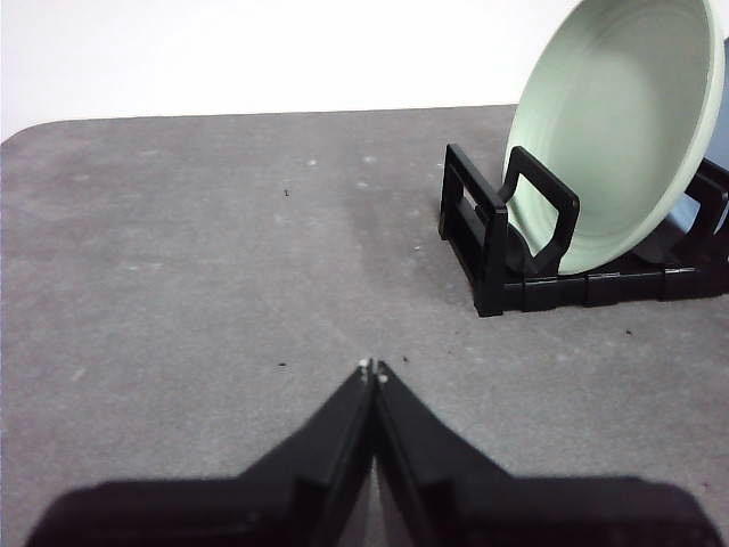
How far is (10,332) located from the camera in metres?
0.339

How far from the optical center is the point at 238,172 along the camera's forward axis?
0.570m

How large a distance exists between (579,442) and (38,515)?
26.1cm

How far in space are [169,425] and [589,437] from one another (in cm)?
22.2

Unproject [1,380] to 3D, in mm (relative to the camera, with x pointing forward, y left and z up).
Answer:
(303, 217, -62)

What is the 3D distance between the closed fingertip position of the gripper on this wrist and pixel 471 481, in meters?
0.077

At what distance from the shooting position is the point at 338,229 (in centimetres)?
46.3

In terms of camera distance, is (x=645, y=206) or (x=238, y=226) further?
(x=238, y=226)

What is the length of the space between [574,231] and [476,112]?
1.399ft

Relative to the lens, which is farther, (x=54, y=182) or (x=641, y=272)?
(x=54, y=182)

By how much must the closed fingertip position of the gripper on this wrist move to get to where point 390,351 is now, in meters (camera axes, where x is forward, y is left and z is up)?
(0.194, -0.011, -0.022)

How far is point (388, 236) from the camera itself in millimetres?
454

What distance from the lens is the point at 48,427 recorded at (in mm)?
274

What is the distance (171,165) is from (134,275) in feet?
0.747

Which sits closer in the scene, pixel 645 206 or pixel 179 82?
pixel 645 206

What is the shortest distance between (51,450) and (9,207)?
0.334 meters

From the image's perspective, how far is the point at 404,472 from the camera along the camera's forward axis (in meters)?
0.082

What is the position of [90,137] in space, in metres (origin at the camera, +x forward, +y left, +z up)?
(0.662, 0.359, 0.174)

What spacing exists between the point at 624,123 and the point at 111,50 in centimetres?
64.8

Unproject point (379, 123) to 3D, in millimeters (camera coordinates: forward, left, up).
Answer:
(711, -9, 207)

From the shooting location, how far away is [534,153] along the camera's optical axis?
42.6cm

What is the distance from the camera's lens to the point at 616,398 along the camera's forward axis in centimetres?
29.5

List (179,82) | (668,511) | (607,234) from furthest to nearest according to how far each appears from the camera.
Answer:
(179,82), (607,234), (668,511)

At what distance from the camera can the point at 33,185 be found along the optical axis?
0.538 metres

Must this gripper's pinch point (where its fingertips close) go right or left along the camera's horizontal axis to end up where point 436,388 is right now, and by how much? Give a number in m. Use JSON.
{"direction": "right", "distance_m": 0.037}

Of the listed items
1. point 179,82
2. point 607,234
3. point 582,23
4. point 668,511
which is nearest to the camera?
point 668,511

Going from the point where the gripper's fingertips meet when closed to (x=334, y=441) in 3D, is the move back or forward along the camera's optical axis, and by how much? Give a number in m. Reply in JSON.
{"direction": "back", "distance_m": 0.044}
